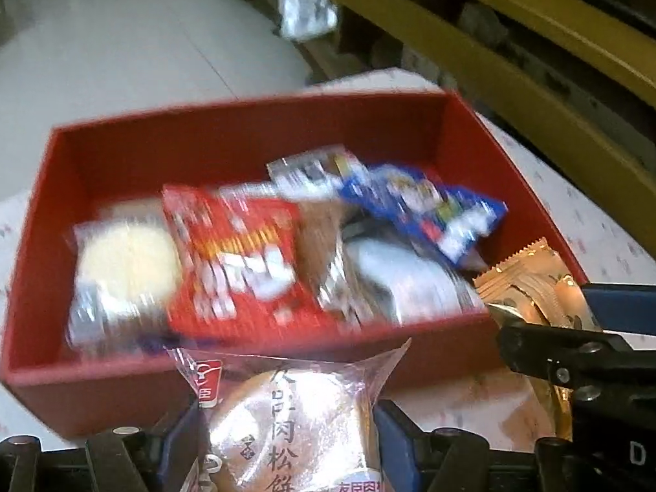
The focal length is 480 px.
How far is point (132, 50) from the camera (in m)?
1.119
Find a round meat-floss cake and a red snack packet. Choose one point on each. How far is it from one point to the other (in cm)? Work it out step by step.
Round meat-floss cake: pixel (294, 436), depth ≈ 13.8 cm
Red snack packet: pixel (244, 290), depth ≈ 22.6 cm
Gap across the image ≈ 5.0 cm
Depth gap = 22.6 − 13.8 = 8.8 cm
Distance = √(gap across the image² + depth gap²) = √(5.0² + 8.8²) = 10.1 cm
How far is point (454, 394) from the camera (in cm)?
25.6
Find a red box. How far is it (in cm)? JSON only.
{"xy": [96, 165], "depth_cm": 30.4}
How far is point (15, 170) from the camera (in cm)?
81.2
